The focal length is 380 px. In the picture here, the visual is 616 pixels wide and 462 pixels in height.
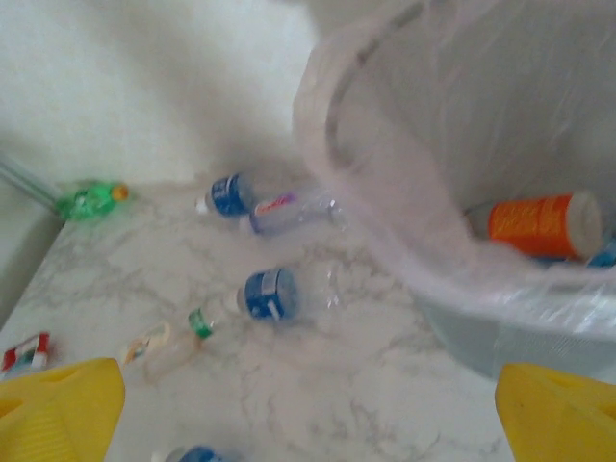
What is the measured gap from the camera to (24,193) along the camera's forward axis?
0.82 meters

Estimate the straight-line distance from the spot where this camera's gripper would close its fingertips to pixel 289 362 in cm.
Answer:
39.4

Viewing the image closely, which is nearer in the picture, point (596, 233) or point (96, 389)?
point (96, 389)

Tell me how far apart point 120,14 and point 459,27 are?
36.6 centimetres

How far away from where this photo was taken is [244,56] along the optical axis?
441mm

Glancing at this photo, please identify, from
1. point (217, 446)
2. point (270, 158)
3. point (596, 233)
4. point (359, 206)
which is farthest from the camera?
point (270, 158)

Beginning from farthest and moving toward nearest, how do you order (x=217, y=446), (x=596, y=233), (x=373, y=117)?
(x=217, y=446), (x=596, y=233), (x=373, y=117)

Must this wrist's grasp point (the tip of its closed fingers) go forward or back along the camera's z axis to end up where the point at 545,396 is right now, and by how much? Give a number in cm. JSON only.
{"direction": "back", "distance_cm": 1.8}

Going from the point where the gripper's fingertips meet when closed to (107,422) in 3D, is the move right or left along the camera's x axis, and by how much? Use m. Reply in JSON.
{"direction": "left", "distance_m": 0.047}

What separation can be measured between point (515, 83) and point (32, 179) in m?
0.91

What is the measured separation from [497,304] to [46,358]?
698 millimetres

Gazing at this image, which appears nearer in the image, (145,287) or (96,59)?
(96,59)

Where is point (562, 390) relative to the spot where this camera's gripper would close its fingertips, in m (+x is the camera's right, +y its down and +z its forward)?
(0.050, -0.005, -0.019)

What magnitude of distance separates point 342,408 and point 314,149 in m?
0.31

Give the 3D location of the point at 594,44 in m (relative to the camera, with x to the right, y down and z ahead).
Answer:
(0.207, -0.137, 0.272)

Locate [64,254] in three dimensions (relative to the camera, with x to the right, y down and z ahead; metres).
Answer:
(-0.492, 0.041, 0.762)

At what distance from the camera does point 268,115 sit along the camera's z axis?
0.52 m

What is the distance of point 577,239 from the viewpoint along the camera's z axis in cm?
31.9

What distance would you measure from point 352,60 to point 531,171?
235 mm

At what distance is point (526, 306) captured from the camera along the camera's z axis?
0.451 feet

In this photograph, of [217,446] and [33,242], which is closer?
[217,446]

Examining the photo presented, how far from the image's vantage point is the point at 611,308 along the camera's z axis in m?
0.13

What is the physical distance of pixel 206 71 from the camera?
1.545ft

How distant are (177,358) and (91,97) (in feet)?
1.30

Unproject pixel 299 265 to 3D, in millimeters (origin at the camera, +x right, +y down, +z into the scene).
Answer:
(-11, 44, 538)

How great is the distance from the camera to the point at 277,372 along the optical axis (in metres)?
0.47

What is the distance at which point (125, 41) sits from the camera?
45.3 centimetres
